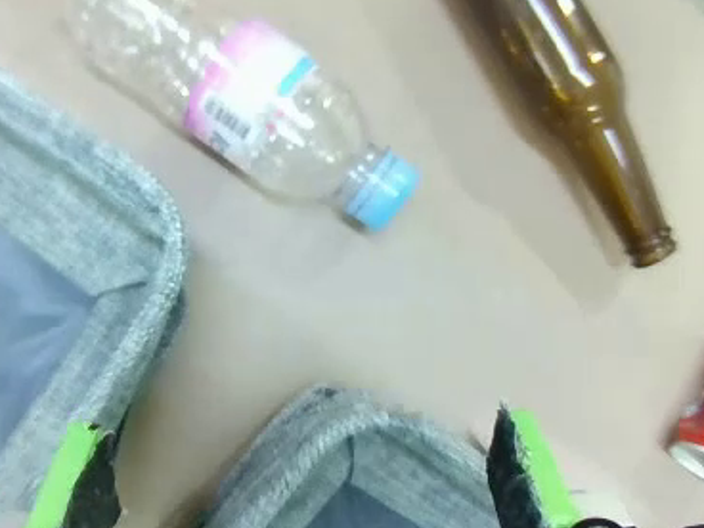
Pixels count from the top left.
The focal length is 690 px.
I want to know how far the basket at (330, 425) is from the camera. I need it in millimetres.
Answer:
215 millimetres.
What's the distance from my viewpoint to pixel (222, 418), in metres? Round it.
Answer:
0.29 metres from the camera.
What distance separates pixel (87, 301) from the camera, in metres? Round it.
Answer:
Estimated at 0.27 metres.
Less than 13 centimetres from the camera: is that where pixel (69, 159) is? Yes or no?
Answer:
No
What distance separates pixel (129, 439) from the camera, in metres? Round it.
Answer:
It's 0.28 metres away.
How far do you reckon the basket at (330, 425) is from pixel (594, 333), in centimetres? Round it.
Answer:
Roughly 18 centimetres.
